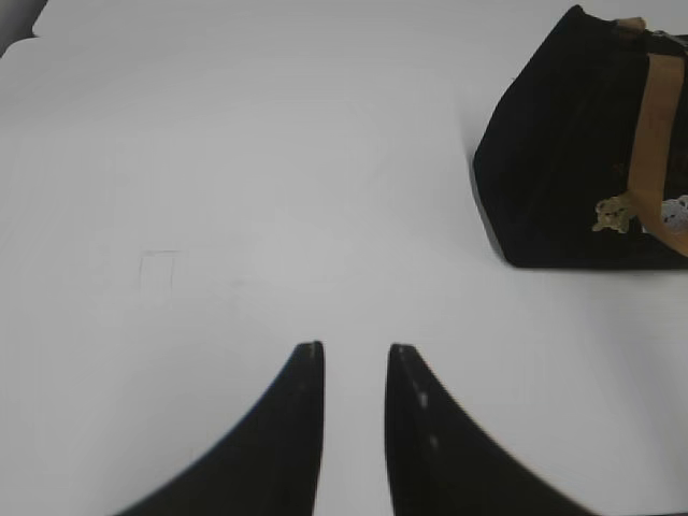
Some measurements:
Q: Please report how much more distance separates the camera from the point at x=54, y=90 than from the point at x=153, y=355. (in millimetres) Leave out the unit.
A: 157
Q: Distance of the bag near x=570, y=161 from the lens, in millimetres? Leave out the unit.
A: 346
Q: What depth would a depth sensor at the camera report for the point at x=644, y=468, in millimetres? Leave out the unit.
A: 306
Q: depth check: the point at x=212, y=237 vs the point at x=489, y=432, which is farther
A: point at x=212, y=237
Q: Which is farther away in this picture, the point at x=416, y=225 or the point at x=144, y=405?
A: point at x=416, y=225
